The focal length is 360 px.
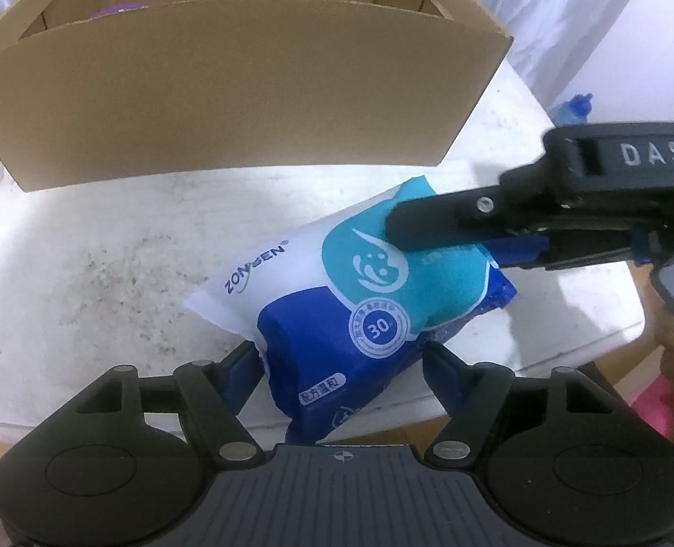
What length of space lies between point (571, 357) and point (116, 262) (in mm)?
327

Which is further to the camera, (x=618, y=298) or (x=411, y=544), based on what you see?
(x=618, y=298)

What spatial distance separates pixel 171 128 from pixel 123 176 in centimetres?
6.6

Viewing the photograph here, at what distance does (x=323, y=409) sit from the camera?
124 millimetres

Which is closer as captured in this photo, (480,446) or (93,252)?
(480,446)

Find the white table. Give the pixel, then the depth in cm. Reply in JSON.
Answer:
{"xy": [80, 259], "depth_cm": 19.7}

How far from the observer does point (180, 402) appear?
3.43 inches

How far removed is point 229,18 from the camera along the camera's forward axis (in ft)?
0.431

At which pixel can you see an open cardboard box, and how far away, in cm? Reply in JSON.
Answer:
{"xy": [229, 91], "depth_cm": 17.0}

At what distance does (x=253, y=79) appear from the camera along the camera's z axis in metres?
0.166

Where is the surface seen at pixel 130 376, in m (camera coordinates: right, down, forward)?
(-0.058, 0.029, 0.085)

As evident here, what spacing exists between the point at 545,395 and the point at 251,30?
7.44 inches

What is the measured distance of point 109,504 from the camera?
4.1 cm

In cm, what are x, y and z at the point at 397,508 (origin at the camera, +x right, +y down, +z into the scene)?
(0.9, 3.7, 4.7)

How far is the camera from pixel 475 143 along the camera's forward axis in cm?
28.7

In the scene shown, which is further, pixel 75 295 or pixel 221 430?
pixel 75 295

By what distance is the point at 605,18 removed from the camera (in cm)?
36.4

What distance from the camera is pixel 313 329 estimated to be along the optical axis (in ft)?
0.413
